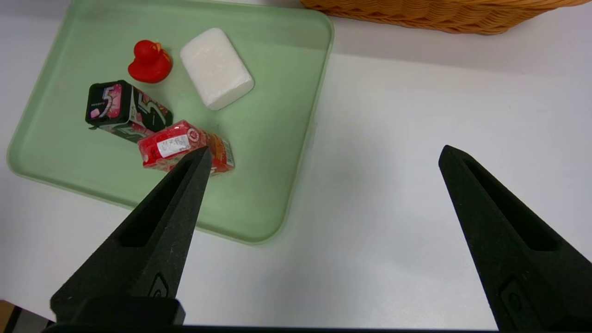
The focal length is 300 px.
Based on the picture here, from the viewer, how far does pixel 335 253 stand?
29.1 cm

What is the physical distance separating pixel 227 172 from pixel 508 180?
10.93 inches

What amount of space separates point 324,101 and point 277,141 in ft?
0.223

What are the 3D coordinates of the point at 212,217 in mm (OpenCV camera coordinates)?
(-92, 52, 322)

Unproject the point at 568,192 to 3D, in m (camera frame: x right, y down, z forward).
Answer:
(0.241, 0.021, 0.265)

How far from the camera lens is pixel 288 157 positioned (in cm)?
32.1

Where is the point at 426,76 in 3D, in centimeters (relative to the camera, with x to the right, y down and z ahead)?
(13.5, -9.7, 31.4)

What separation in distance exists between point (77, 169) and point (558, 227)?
0.517 meters

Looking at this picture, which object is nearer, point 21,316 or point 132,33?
point 132,33

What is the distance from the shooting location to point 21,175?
0.373m

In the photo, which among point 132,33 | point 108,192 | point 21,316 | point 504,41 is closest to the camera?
point 504,41

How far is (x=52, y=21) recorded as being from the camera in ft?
1.436

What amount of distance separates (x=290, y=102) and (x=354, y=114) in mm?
72

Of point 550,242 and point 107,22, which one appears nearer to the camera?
point 550,242

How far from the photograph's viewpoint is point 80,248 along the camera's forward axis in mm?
345

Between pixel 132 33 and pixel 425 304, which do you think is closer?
pixel 425 304

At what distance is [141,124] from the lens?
0.983 feet

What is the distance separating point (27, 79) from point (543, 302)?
0.584 meters

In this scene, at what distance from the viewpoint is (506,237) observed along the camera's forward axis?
0.253ft

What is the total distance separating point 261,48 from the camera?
357 mm

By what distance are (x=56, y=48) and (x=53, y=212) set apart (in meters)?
0.229

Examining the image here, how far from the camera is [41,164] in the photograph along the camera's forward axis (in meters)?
0.380

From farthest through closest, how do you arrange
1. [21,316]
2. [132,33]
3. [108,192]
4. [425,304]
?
[21,316] > [132,33] > [108,192] > [425,304]
